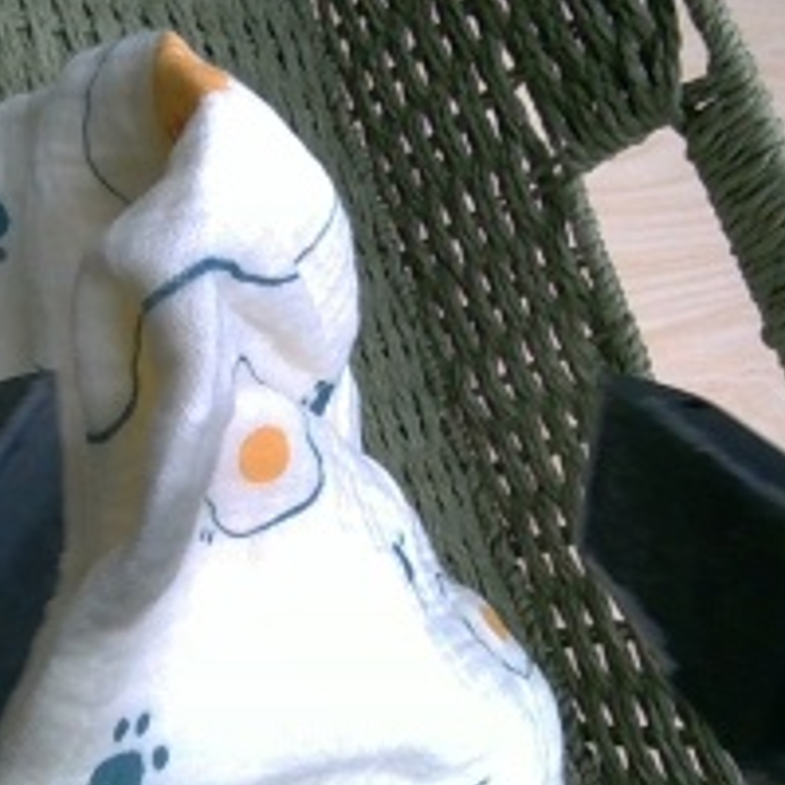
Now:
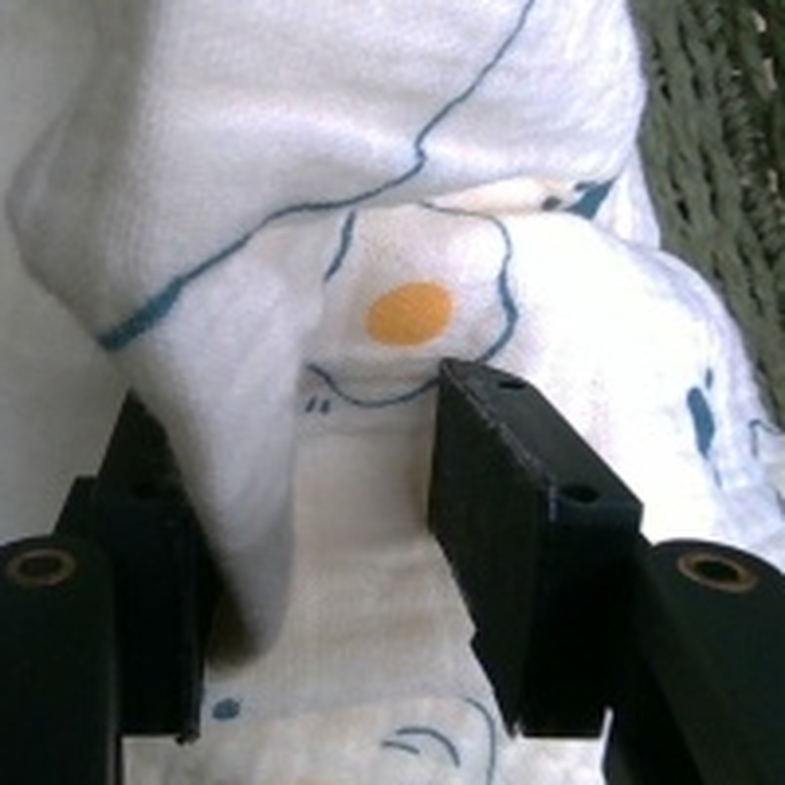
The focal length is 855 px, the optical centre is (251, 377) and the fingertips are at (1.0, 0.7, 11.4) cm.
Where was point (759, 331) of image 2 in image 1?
[459, 517]
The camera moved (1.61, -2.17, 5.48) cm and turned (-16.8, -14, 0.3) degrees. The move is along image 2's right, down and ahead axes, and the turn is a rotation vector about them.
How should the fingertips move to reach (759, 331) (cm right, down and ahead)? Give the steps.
In image 1: (459, 517)
Lens distortion: small
With the camera's turn undone = (459, 517) rotated by (16.8, 14, -0.3) degrees = (699, 263)
Disparity in y = 263 - 331 = -68 px
Pixels from centre = 263 - 377 = -114 px
Depth = (focal length · move down - pixels from centre · move ahead) / disparity = (855 · (-2.17) - (-114) · 5.48) / (-68) = (-1855.35 - (-624.72)) / (-68) = -1230.63 / (-68) = 18.1 cm
Right of the camera = (x - centre x) · depth / focal length = (759 - 251) · 18.1 / 855 = 10.8 cm
Down from the camera = (y - centre y) · depth / focal length = (331 - 377) · 18.1 / 855 = -1.0 cm
From the fingertips = (right, down, depth) - fingertips = (10.8, -1.0, 18.1) - (1.0, 0.7, 11.4) = (9.8, -1.7, 6.7) cm
Between the fingers? no
